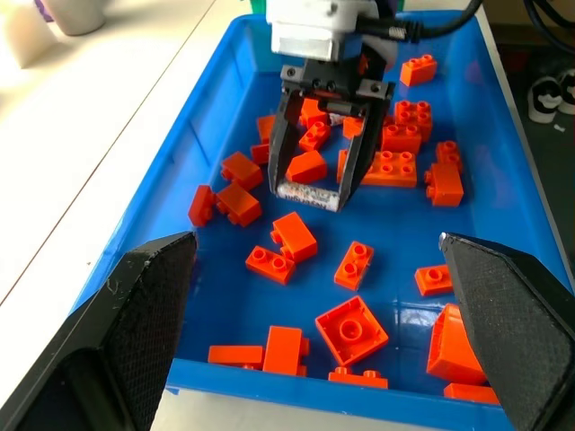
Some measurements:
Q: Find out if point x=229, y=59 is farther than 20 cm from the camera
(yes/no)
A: Yes.
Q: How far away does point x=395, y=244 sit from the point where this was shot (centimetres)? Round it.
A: 24 cm.
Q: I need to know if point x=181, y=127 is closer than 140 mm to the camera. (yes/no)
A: No.
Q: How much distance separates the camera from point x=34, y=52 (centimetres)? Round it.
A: 45 cm.
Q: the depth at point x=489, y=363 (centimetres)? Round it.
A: 8 cm.
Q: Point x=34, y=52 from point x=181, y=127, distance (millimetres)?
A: 358 mm.
